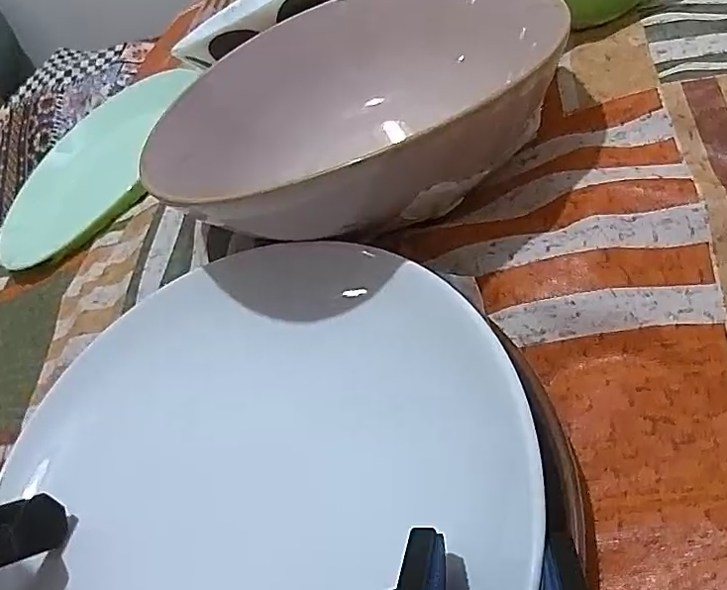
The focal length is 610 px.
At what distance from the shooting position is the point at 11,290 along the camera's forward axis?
0.36m

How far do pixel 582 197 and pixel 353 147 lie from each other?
4.29 inches

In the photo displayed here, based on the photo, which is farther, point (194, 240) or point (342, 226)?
point (194, 240)

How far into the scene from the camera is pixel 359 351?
0.528 ft

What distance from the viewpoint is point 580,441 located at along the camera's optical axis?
0.14m

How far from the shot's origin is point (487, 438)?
0.410 ft

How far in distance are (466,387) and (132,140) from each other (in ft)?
1.20

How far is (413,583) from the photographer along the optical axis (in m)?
0.09

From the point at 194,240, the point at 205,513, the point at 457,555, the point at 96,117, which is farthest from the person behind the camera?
the point at 96,117

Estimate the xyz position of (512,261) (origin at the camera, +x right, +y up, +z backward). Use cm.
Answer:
(4.3, 1.0, -17.5)

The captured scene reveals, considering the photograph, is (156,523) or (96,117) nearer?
(156,523)

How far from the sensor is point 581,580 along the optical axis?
0.291ft

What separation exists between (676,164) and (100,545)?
0.21m

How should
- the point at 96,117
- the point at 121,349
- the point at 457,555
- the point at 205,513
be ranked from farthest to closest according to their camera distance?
the point at 96,117, the point at 121,349, the point at 205,513, the point at 457,555

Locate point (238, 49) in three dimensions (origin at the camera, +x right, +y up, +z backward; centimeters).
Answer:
(-6.0, 11.3, -26.2)

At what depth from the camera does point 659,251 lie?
6.20 inches

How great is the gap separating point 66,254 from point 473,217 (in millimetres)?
263

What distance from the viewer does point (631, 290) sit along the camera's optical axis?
0.16 metres

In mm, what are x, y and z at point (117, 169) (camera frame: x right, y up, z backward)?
(-170, 90, -392)

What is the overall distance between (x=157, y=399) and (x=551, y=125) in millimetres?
166

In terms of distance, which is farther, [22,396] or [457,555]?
[22,396]

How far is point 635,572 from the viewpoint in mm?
117

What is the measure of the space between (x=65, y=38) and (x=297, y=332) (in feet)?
5.93
